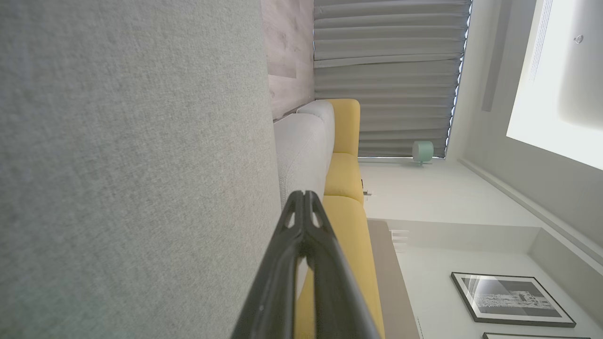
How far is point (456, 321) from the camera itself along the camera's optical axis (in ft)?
4.57

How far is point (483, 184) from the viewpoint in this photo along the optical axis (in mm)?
2591

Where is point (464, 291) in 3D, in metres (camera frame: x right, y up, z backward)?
(1.143, -0.784, -1.567)

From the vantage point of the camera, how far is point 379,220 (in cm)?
200.3

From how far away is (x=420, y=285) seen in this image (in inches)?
65.58

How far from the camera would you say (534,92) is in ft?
7.63

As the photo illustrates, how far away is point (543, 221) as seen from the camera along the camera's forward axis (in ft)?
6.12

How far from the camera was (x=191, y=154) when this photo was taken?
0.17 metres

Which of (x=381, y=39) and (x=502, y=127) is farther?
(x=381, y=39)

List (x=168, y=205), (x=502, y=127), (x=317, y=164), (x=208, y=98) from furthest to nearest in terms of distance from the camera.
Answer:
(x=502, y=127), (x=317, y=164), (x=208, y=98), (x=168, y=205)

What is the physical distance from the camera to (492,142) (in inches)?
109.14

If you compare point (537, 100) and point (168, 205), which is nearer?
point (168, 205)

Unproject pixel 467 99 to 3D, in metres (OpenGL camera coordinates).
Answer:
(2.292, 1.115, -3.114)

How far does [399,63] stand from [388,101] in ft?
1.70

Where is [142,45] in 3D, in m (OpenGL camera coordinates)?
(-0.087, 0.073, -0.122)

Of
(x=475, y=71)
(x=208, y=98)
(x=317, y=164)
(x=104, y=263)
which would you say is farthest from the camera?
(x=475, y=71)

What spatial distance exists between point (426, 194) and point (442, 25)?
2257 mm

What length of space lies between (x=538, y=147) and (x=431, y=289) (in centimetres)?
181.8

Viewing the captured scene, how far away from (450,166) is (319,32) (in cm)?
259.6

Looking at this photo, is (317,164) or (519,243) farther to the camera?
(519,243)

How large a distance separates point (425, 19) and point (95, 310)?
389.0 centimetres

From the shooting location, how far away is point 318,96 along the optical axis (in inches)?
134.87

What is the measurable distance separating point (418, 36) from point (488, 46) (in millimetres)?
898
